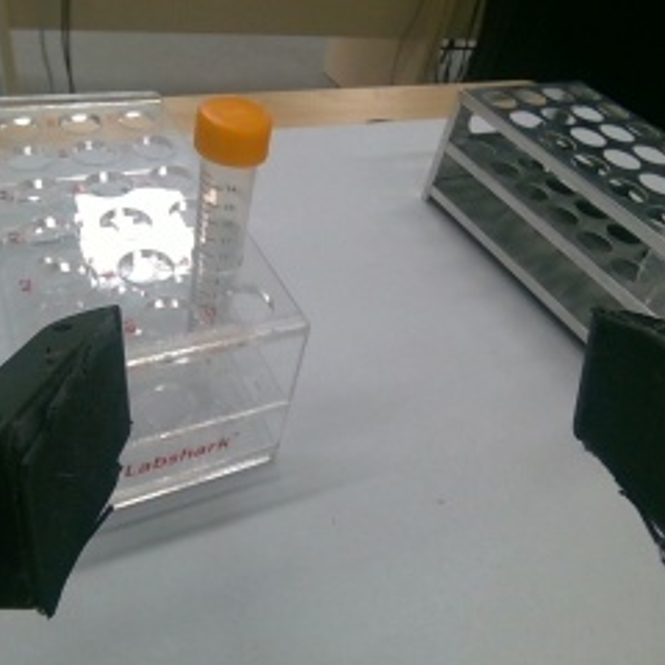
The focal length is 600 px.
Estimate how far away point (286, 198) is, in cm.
36.2
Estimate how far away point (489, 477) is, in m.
0.241
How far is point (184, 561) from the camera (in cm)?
19.7
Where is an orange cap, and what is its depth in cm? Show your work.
Location: (231, 131)
Edges: (195, 133), (270, 133)
Size in pixels = 270 − 195 = 75 px
Actual size ≈ 2.0 cm
Depth = focal length × actual size / size in pixels = 600 × 2.0 / 75 = 16.0 cm
